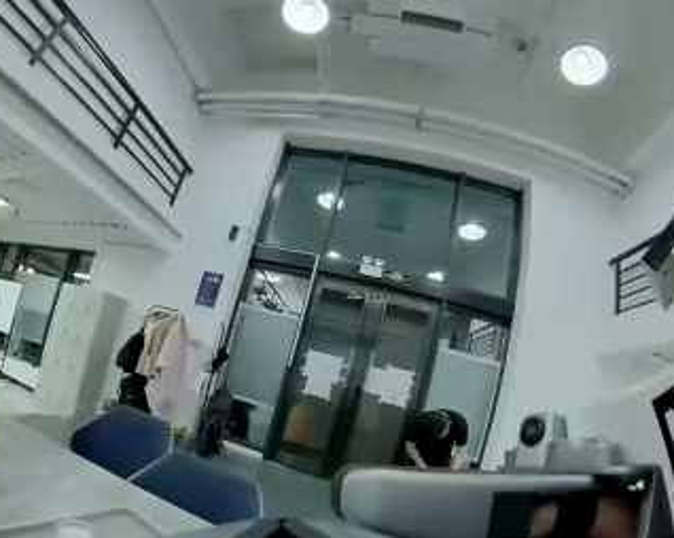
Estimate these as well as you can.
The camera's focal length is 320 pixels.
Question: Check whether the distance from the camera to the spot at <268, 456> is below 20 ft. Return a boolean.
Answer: True

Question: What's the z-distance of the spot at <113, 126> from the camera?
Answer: 10.1 ft.

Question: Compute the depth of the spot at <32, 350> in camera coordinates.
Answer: 12.4 ft.

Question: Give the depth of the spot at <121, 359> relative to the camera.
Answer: 9.8 ft.

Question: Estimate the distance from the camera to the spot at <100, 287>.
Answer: 13.0 ft.

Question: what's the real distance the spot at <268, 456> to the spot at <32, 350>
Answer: 14.5 ft.

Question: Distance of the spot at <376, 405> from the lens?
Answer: 12.0 ft.

